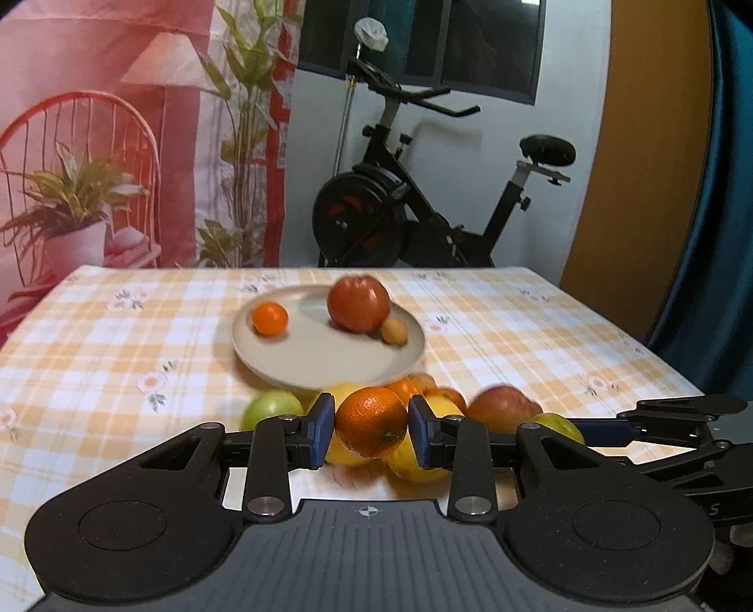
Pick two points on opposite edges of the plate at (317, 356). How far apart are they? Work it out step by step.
True size ~ 19.2 cm
Edge pixels: (231, 338), (425, 338)
Size in pixels = 425 - 231 = 194 px
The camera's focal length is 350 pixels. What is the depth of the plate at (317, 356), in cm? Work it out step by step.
Distance = focal length * true size / size in pixels = 350 * 19.2 / 194 = 34.6 cm
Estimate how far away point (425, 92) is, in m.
0.952
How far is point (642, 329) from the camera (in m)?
0.755
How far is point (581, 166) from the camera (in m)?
1.148
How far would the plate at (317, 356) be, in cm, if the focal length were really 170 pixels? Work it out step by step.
Distance = focal length * true size / size in pixels = 170 * 19.2 / 194 = 16.8 cm
